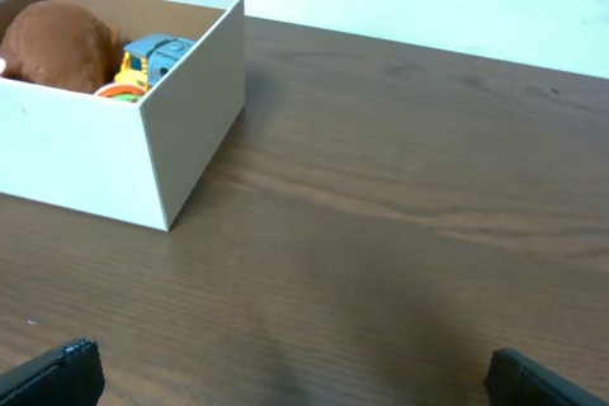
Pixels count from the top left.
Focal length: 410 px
### If the gripper moves 20cm in the direction it points, is it still short of the brown plush toy, or not?
Yes.

### Operator check: the brown plush toy left or right of TCP?
Left.

